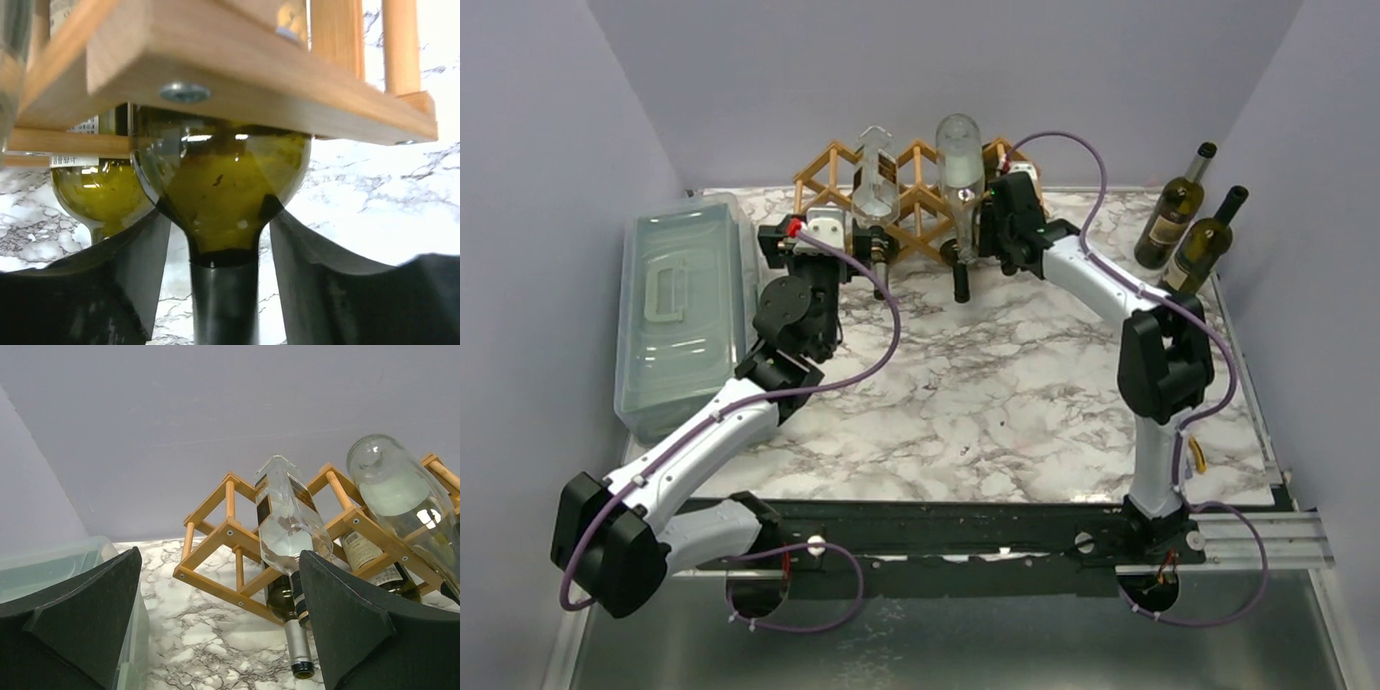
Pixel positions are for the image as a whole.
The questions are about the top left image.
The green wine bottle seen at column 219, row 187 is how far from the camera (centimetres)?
9.4 centimetres
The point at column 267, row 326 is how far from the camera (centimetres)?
26.6 centimetres
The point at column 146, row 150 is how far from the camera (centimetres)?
9.9 centimetres
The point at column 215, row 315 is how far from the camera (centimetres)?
10.4 centimetres
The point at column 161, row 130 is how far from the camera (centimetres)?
9.3 centimetres
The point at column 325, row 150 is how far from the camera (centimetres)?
26.9 centimetres
